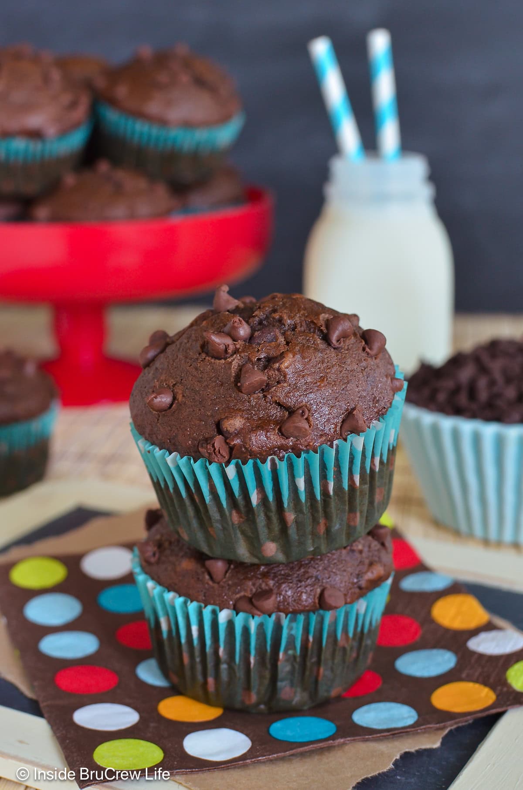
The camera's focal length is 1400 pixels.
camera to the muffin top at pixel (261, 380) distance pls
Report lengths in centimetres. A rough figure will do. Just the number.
35

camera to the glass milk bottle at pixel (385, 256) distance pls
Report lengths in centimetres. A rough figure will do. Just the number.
61

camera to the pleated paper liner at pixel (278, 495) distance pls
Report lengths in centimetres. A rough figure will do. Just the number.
36

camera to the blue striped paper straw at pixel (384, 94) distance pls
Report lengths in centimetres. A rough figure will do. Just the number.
61

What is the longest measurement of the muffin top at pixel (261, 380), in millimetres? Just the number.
68

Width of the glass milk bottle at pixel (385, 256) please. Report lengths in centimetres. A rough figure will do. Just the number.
7

